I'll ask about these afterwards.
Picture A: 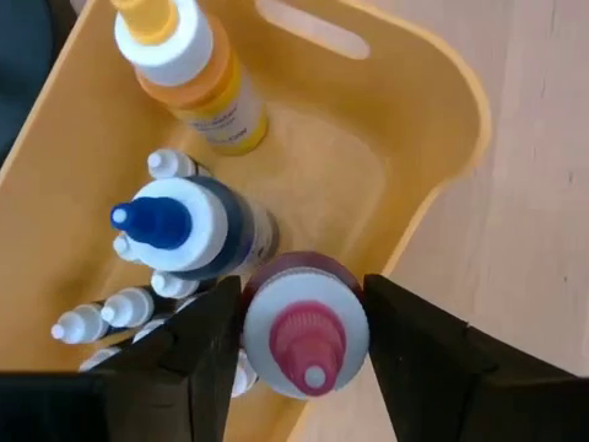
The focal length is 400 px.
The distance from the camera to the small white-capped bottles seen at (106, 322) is 17 cm.
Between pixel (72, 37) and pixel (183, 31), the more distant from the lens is pixel (72, 37).
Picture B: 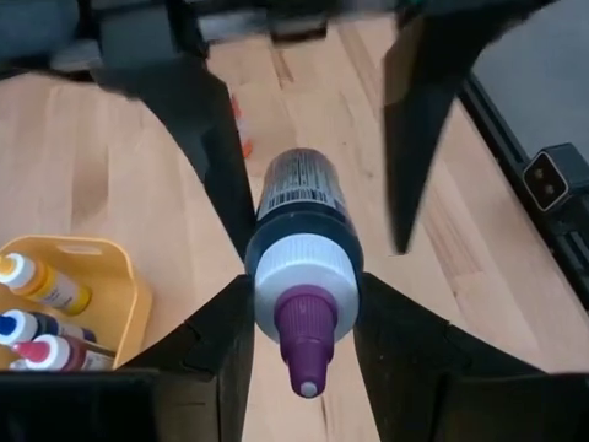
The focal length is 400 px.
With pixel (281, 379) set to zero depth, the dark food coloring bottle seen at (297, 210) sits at -23 cm.
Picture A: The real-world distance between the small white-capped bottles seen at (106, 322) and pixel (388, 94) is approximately 15 cm.
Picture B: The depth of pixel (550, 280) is 36 cm.
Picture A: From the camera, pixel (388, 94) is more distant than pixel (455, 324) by 8 cm.
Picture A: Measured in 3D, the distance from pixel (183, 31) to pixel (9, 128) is 14 cm.
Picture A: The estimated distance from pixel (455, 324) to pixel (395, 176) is 12 cm.
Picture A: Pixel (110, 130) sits 17 cm from the camera.
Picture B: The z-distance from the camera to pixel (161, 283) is 40 cm.
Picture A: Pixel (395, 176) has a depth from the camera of 19 cm.
